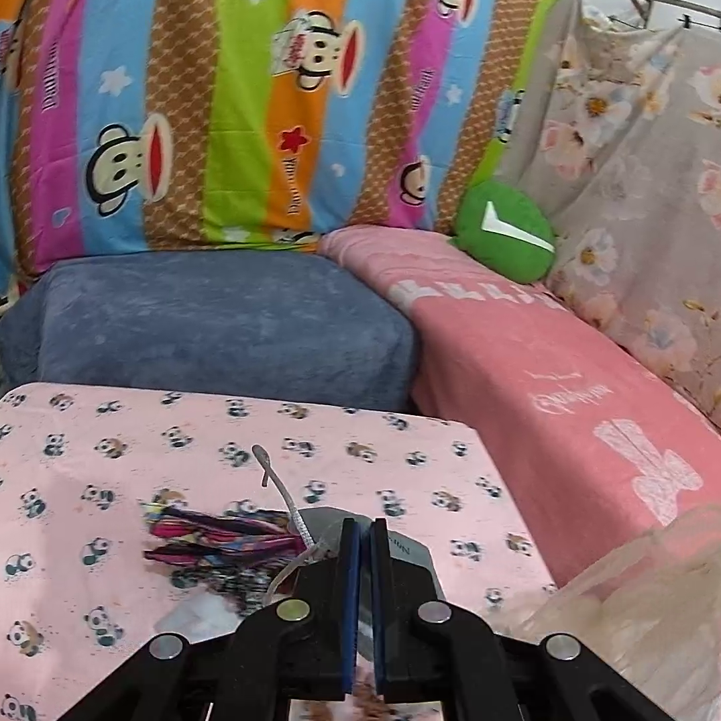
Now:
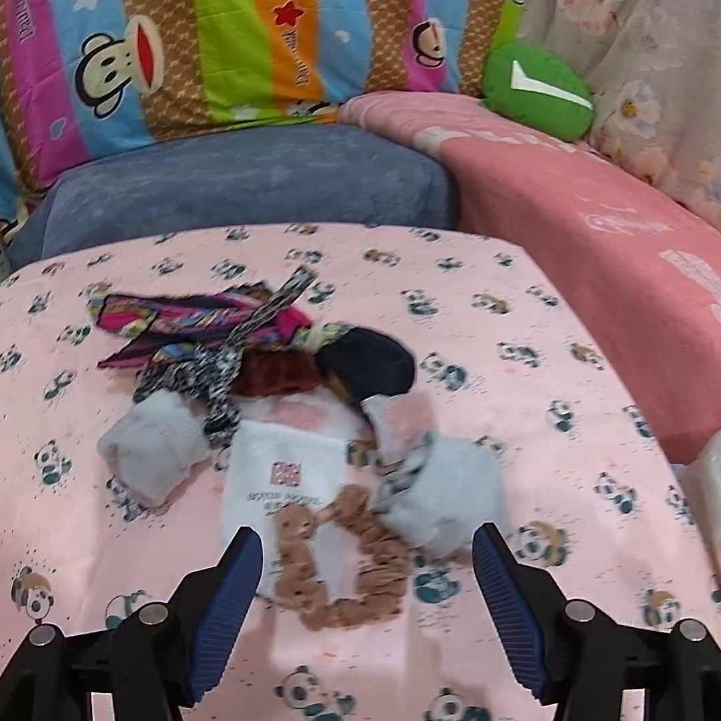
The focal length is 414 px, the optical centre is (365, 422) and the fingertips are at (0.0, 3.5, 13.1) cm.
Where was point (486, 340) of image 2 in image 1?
[441, 538]
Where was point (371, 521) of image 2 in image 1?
[366, 690]
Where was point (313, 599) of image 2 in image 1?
out of view
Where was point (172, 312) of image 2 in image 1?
[217, 533]
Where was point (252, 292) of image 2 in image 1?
[275, 518]
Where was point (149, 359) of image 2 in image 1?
[194, 562]
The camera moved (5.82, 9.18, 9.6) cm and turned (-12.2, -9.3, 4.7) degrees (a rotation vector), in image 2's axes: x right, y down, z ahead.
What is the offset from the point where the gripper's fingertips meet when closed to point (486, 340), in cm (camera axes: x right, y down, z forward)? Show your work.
Match in image 1: (441, 538)
Lens distortion: too large to triangulate
Depth ≈ 32.9 cm
Right of the camera ≈ 10.1 cm
Down from the camera ≈ -6.8 cm
Offset = (right, down, depth) − fingertips = (10.1, -6.8, 32.9) − (0.0, 3.5, 13.1) = (10.1, -10.3, 19.8) cm
Would the fingertips close on that exact spot? no
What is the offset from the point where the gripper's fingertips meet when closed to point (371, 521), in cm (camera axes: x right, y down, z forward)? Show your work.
Match in image 1: (366, 690)
Lens distortion: significant, but it mostly cancels in the depth
With the camera's turn undone = (366, 690) rotated by (12.2, 9.3, -4.7) degrees = (447, 578)
Disparity in x = 447 − 371 = 76 px
Pixels from centre = 447 − 365 = 82 px
Depth = (focal length × move right − pixels from centre × move ahead) / disparity = (414 × 5.82 − 82 × 9.6) / 76 = (2409.48 − 787.2) / 76 = 1622.28 / 76 = 21.3 cm
Right of the camera = (x − centre x) × depth / focal length = (371 − 365) × 21.3 / 414 = 0.3 cm
Down from the camera = (y − centre y) × depth / focal length = (521 − 422) × 21.3 / 414 = 5.1 cm
Offset = (right, down, depth) − fingertips = (0.3, 5.1, 21.3) − (0.0, 3.5, 13.1) = (0.3, 1.6, 8.2) cm
Would the fingertips close on that exact spot? no
